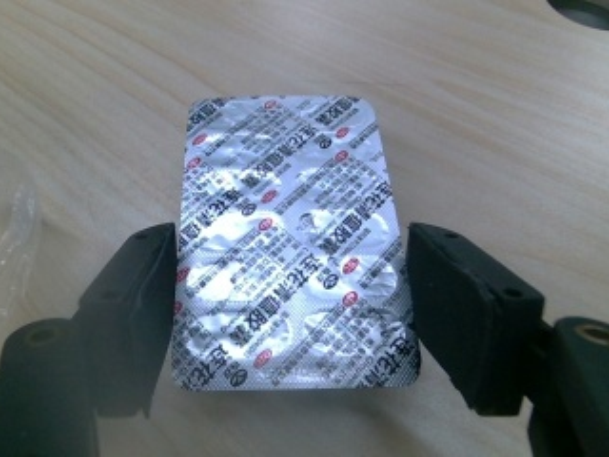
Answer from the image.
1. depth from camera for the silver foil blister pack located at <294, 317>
The estimated depth of the silver foil blister pack located at <294, 317> from the camera is 8.9 centimeters.
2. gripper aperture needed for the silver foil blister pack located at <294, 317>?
The true width of the silver foil blister pack located at <294, 317> is 5.2 centimeters.
